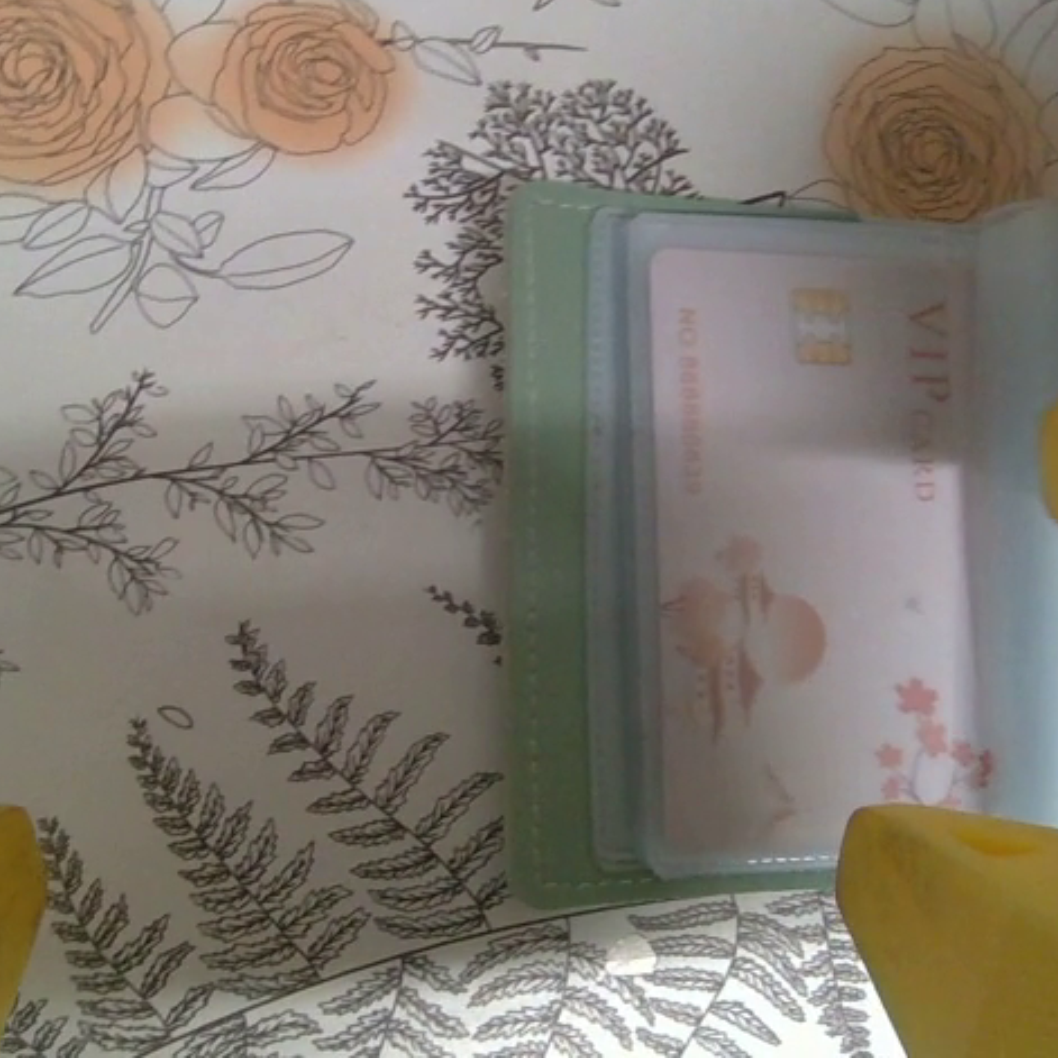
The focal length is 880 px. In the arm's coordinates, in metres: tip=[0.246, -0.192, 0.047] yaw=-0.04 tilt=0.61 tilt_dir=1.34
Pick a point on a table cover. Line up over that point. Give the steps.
Table cover: at (70, 657)
Going straight down, the gripper lands at: (441, 790)
Error right in the picture ≈ -0.053 m
Error up in the picture ≈ 0.020 m
Picture right, in the arm's axes = (cos(yaw), sin(yaw)) = (cos(-0.04), sin(-0.04)) = (0.999, -0.040)
Picture up, in the arm's axes = (-sin(yaw), cos(yaw)) = (0.040, 0.999)
Move = error right · picture right + error up · picture up = -0.053 · (0.999, -0.040) + 0.020 · (0.040, 0.999) = (-0.052, 0.022) m
Target = tip + move = (0.246, -0.192) + (-0.052, 0.022) = (0.194, -0.170) m
Length of the move = √((-0.052)² + 0.022²) = 0.056 m
Lined up before the move (within 0.02 m)? 0.056 ≥ 0.02, so no
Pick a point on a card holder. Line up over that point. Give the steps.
Card holder: at (549, 542)
Going straight down, the gripper lands at: (441, 790)
Error right in the picture ≈ 0.015 m
Error up in the picture ≈ 0.036 m
Picture right, in the arm's axes = (cos(yaw), sin(yaw)) = (cos(-0.04), sin(-0.04)) = (0.999, -0.040)
Picture up, in the arm's axes = (-sin(yaw), cos(yaw)) = (0.040, 0.999)
Move = error right · picture right + error up · picture up = 0.015 · (0.999, -0.040) + 0.036 · (0.040, 0.999) = (0.016, 0.035) m
Target = tip + move = (0.246, -0.192) + (0.016, 0.035) = (0.262, -0.157) m
Length of the move = √(0.016² + 0.035²) = 0.038 m
Lined up before the move (within 0.02 m)? 0.038 ≥ 0.02, so no
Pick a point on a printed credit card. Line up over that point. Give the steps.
Printed credit card: at (789, 542)
Going straight down, the gripper lands at: (441, 790)
Error right in the picture ≈ 0.050 m
Error up in the picture ≈ 0.035 m
Picture right, in the arm's axes = (cos(yaw), sin(yaw)) = (cos(-0.04), sin(-0.04)) = (0.999, -0.040)
Picture up, in the arm's axes = (-sin(yaw), cos(yaw)) = (0.040, 0.999)
Move = error right · picture right + error up · picture up = 0.050 · (0.999, -0.040) + 0.035 · (0.040, 0.999) = (0.051, 0.033) m
Target = tip + move = (0.246, -0.192) + (0.051, 0.033) = (0.297, -0.159) m
Length of the move = √(0.051² + 0.033²) = 0.061 m
Lined up before the move (within 0.02 m)? 0.061 ≥ 0.02, so no
